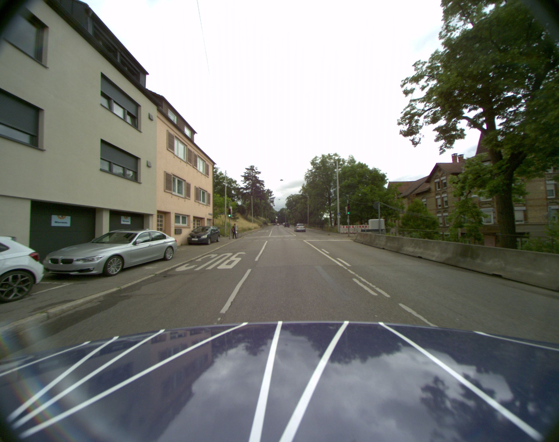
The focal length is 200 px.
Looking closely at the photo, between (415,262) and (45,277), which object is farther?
(415,262)

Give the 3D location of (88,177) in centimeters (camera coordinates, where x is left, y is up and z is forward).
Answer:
(767, 180, 782)

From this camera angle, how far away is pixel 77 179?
7427 mm

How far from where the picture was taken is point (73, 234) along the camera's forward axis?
25.5 feet

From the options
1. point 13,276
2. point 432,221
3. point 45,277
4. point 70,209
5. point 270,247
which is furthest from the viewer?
point 432,221

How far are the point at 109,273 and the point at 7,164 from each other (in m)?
4.07

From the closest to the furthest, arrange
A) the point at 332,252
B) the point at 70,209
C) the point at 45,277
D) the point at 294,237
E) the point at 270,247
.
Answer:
the point at 45,277, the point at 70,209, the point at 332,252, the point at 270,247, the point at 294,237

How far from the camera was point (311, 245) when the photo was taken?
53.9 ft

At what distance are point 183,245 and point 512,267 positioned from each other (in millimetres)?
16930

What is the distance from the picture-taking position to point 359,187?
29.1 metres

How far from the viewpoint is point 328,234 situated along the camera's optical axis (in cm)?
3063

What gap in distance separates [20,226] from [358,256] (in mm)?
13353

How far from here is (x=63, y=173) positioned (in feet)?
22.8

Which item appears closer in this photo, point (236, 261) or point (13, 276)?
point (13, 276)

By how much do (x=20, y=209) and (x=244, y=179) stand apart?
62.5 metres

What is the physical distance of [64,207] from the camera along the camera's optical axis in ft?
22.8

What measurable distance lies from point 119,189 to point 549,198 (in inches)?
1763

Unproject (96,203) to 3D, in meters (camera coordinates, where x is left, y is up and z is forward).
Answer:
(7.60, 0.80, 8.11)

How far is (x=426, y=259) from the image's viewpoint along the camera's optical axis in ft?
27.6

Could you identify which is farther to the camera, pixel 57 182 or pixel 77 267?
pixel 57 182

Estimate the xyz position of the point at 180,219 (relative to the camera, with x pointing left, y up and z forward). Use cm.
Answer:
(768, 32, 1507)

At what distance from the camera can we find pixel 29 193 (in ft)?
19.7

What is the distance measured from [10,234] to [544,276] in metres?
14.2
